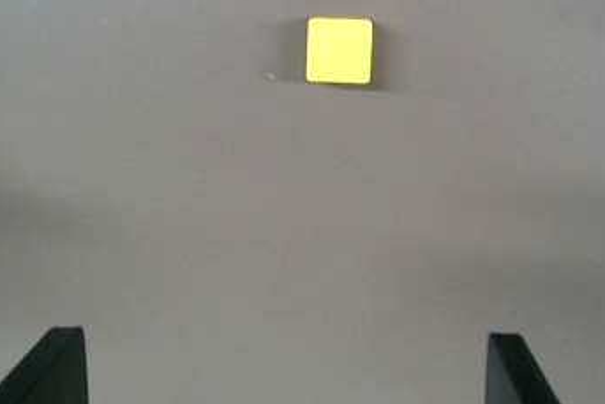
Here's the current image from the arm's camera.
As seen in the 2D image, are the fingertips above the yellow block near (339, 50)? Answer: No.
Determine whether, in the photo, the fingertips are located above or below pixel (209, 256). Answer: In the photo, the fingertips are below pixel (209, 256).
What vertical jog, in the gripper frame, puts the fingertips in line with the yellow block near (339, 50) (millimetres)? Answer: It's 56 millimetres up in the gripper's frame.
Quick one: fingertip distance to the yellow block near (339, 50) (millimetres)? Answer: Around 378 millimetres to the yellow block near (339, 50).
